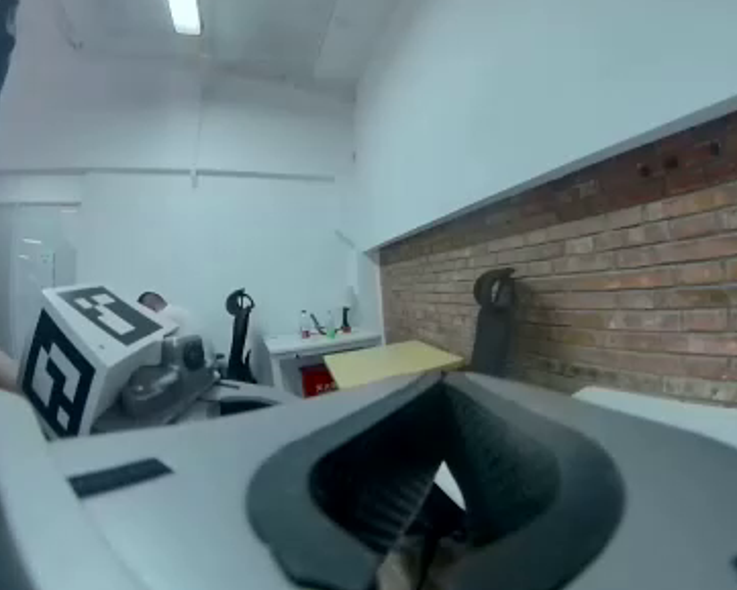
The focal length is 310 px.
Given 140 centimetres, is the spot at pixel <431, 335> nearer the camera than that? no
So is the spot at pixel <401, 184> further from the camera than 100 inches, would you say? no
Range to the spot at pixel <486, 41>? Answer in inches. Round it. 34 inches, roughly.
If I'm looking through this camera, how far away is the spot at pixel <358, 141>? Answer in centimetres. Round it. About 254 centimetres.
